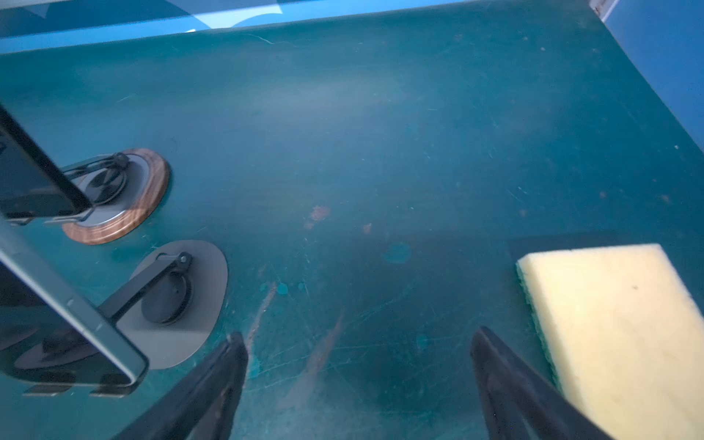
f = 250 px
Along the gripper's forward direction, how far do the fingertips have left to the yellow sponge at <617, 336>?
Answer: 2.0 cm
Work out how far the wood-ringed stand at <129, 213> is from the camera's viewpoint.
Answer: 21.1 cm
right of the claw: the yellow sponge at <617, 336>? Reply YES or NO.
Answer: YES
How far left or right should I steer the arm to line up with the wood-ringed stand at <129, 213>?
Answer: 19.0 cm left
